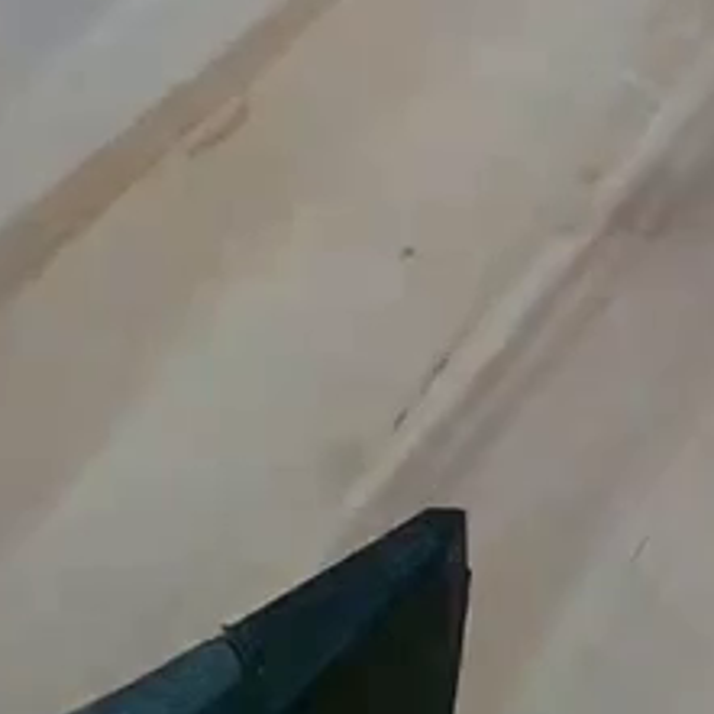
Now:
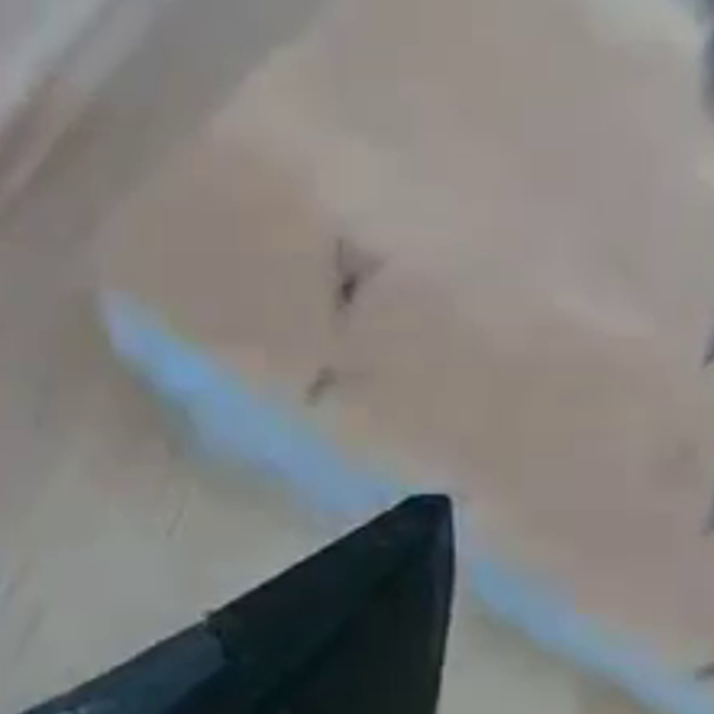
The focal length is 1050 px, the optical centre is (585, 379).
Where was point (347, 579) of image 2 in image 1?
on the gripper
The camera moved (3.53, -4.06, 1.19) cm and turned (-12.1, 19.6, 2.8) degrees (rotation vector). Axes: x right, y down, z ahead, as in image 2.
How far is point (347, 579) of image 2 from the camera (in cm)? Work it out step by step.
In image 1: it moves with the camera, so can't triangulate
Depth by eye ≈ 8.9 cm
